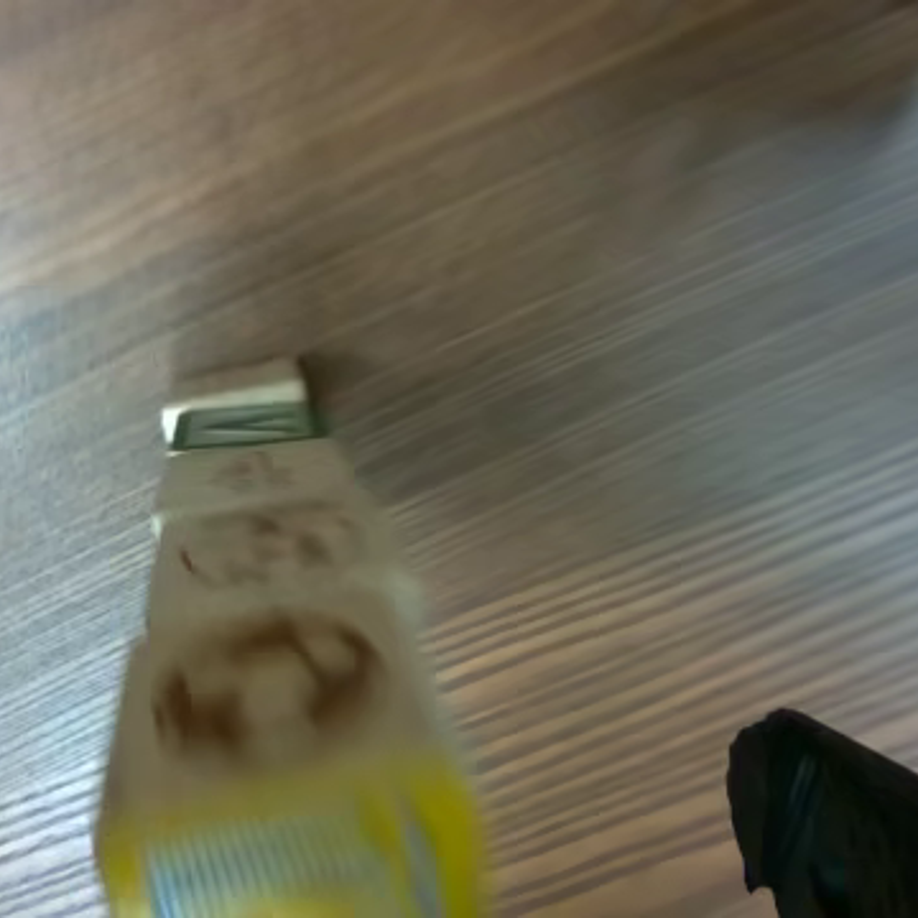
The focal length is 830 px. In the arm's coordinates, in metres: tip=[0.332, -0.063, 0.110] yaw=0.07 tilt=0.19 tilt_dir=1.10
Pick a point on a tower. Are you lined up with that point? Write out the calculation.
Tower: pixel (281, 641)
Going straight down, the gripper lands at: (306, 451)
Error right in the picture: about -0.008 m
Error up in the picture: about 0.020 m (as if seen from straight overhead; perspective puts the point's pixel below the landing spot)
Picture right, in the arm's axes = (cos(yaw), sin(yaw)) = (cos(0.07), sin(0.07)) = (0.998, 0.070)
Picture up, in the arm's axes = (-sin(yaw), cos(yaw)) = (-0.070, 0.998)
Move = error right * picture right + error up * picture up = -0.008 * (0.998, 0.070) + 0.020 * (-0.070, 0.998) = (-0.009, 0.019) m
New position = tip + move = (0.332, -0.063) + (-0.009, 0.019) = (0.323, -0.044) m
Distance to move = sqrt((-0.009)^2 + 0.019^2) = 0.021 m
Lined up (within 0.02 m)? 0.021 >= 0.02, so no
